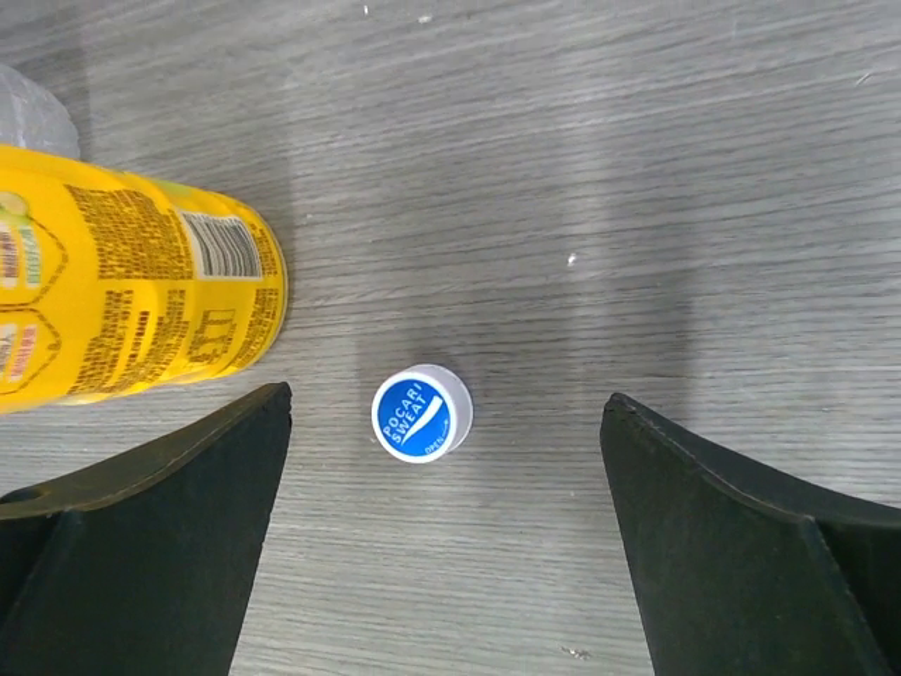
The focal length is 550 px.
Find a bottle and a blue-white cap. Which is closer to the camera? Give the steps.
Bottle: at (142, 282), depth ~ 13.6 cm
Blue-white cap: at (424, 404), depth ~ 16.8 cm
Comparison: 13.6 < 16.8
Answer: bottle
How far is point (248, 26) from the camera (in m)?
0.20
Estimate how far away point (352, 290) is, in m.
0.19
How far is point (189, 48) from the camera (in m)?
0.20
